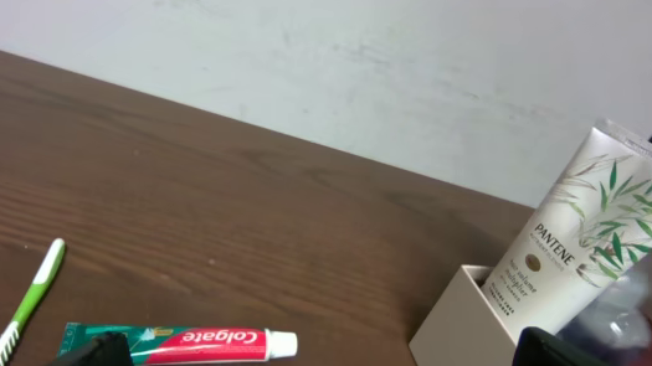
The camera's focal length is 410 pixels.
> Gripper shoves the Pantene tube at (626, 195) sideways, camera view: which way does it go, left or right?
right
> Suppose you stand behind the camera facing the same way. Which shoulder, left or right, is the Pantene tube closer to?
right
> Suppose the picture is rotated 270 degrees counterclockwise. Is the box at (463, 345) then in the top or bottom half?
bottom
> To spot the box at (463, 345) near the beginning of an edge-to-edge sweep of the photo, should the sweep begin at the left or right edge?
right
